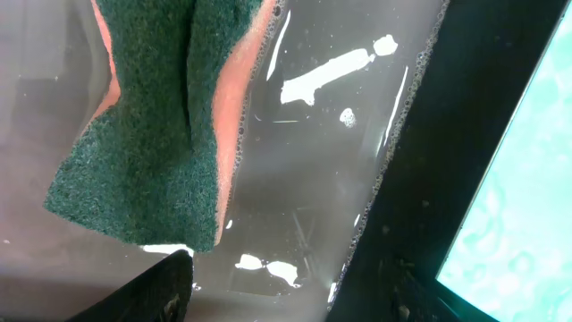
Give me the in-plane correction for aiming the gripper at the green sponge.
42 mm left and 30 mm up.

